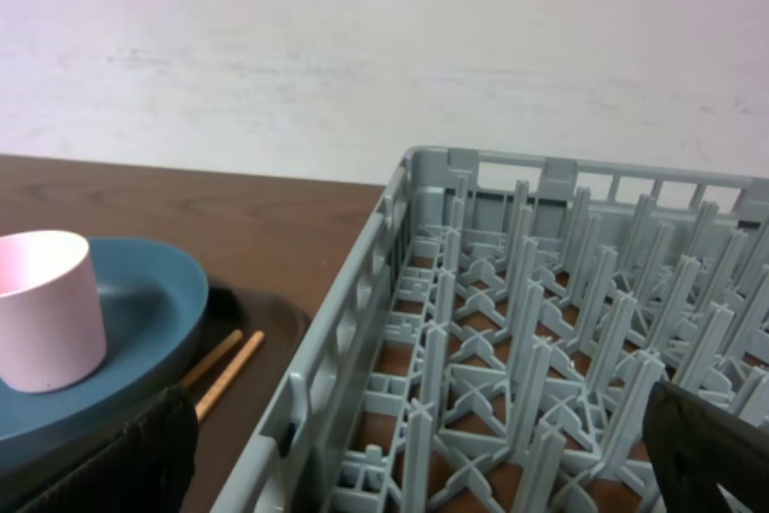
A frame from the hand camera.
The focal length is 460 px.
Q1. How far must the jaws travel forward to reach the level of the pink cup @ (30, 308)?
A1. 14.6 centimetres

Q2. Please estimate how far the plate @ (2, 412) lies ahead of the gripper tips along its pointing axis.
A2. 14.2 centimetres

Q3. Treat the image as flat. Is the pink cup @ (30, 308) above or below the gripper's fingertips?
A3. above

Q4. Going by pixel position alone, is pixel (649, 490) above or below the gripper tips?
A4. below

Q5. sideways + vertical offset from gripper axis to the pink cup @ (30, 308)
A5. left by 21.3 centimetres, down by 6.3 centimetres

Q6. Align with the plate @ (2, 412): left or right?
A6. left

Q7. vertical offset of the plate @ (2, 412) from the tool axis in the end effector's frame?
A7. down by 13.4 centimetres

